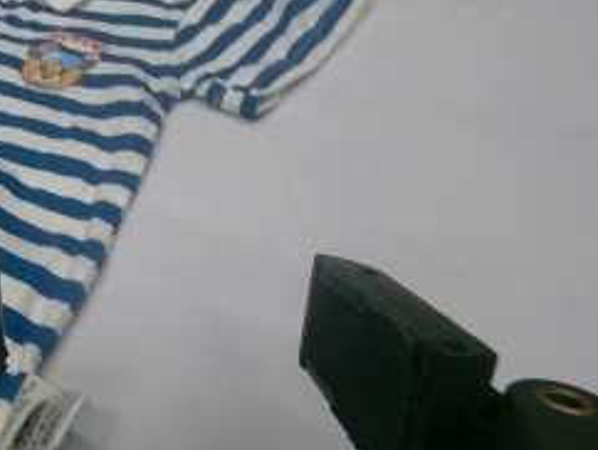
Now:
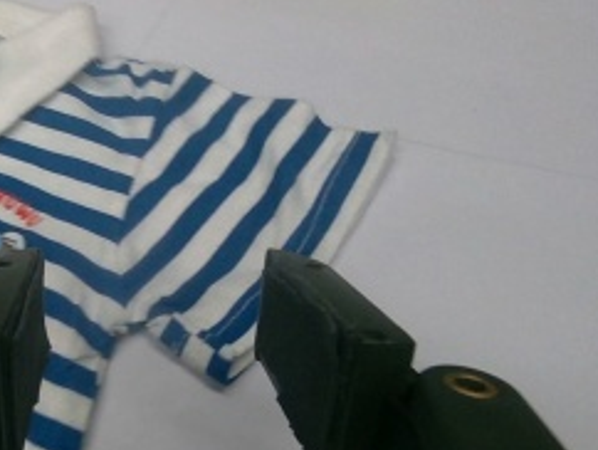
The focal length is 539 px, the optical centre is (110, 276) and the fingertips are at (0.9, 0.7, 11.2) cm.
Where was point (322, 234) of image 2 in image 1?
[320, 39]
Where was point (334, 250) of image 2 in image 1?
[326, 54]
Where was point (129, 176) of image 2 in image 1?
[176, 21]
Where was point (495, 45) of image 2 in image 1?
out of view
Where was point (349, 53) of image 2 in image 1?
out of view
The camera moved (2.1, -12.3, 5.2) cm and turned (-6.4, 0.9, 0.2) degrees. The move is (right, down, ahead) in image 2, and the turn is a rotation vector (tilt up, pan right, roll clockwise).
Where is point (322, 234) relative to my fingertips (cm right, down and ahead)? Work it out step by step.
Match in image 1: (320, 39)
Lens distortion: small
Without the rotation = (320, 39) rotated by (6.4, -0.9, -0.2) degrees = (321, -36)
Disparity in y = -36 − 234 = -270 px
Pixels from centre = -36 − 276 = -312 px
Depth = (focal length × move down − pixels from centre × move ahead) / disparity = (539 × (-12.3) − (-312) × 5.2) / (-270) = (-6629.7 − (-1622.4)) / (-270) = -5007.3 / (-270) = 18.5 cm
Right of the camera = (x − centre x) × depth / focal length = (322 − 110) × 18.5 / 539 = 7.3 cm
Down from the camera = (y − centre y) × depth / focal length = (234 − 276) × 18.5 / 539 = -1.4 cm
From the fingertips = (right, down, depth) − fingertips = (7.3, -1.4, 18.5) − (0.9, 0.7, 11.2) = (6.4, -2.1, 7.3) cm
Between the fingers? no
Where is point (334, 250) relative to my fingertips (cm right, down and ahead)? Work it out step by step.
Match in image 1: (326, 54)
Lens distortion: small
Without the rotation = (326, 54) rotated by (6.4, -0.9, -0.2) degrees = (327, -19)
Disparity in y = -19 − 250 = -269 px
Pixels from centre = -19 − 276 = -295 px
Depth = (focal length × move down − pixels from centre × move ahead) / disparity = (539 × (-12.3) − (-295) × 5.2) / (-269) = (-6629.7 − (-1534)) / (-269) = -5095.7 / (-269) = 18.9 cm
Right of the camera = (x − centre x) × depth / focal length = (334 − 110) × 18.9 / 539 = 7.9 cm
Down from the camera = (y − centre y) × depth / focal length = (250 − 276) × 18.9 / 539 = -0.9 cm
From the fingertips = (right, down, depth) − fingertips = (7.9, -0.9, 18.9) − (0.9, 0.7, 11.2) = (7.0, -1.6, 7.7) cm
Between the fingers? no
